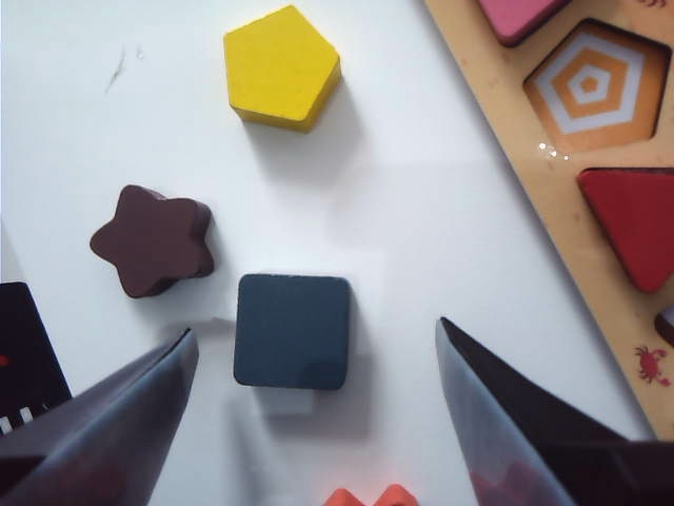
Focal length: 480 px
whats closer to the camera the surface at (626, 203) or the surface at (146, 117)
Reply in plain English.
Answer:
The closer one is the surface at (626, 203).
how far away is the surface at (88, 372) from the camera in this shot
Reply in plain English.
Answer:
The depth is 154mm.
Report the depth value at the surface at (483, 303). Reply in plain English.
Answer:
143mm, roughly.
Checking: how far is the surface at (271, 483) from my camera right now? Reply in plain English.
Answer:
The camera is 149mm from the surface at (271, 483).
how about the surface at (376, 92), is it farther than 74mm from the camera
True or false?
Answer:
True.
